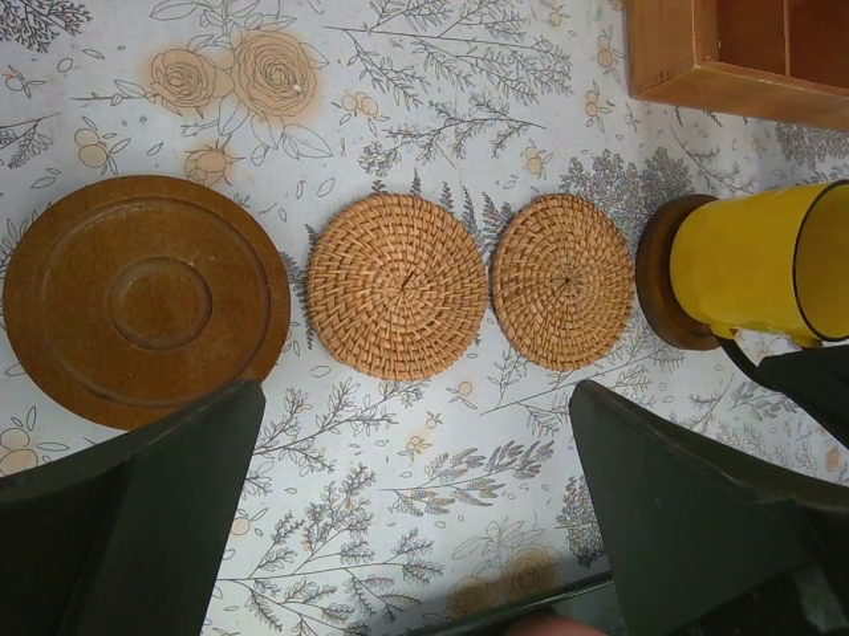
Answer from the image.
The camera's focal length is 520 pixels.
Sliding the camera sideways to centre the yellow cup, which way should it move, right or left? right
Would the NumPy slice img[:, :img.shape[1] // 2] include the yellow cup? no
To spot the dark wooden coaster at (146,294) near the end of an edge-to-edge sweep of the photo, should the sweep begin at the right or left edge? right
